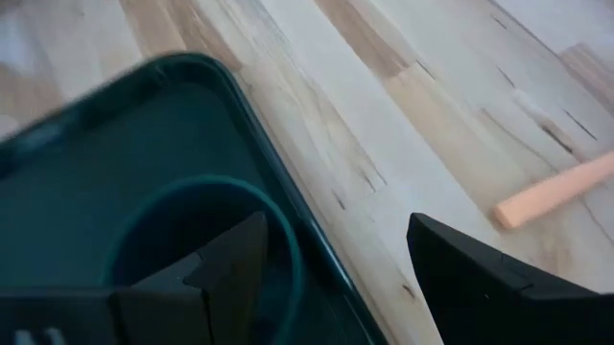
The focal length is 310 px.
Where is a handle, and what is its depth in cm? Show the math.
Location: (533, 201)
Edges: (551, 177), (563, 201)
Apparent size = sqrt((563 - 551)^2 + (201 - 177)^2) = 27 px
Physical size: about 1.8 cm
Depth = focal length * physical size / apparent size = 310 * 1.8 / 27 = 20.7 cm
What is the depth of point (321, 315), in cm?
21.1
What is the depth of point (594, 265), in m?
0.20
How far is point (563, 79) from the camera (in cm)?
24.5
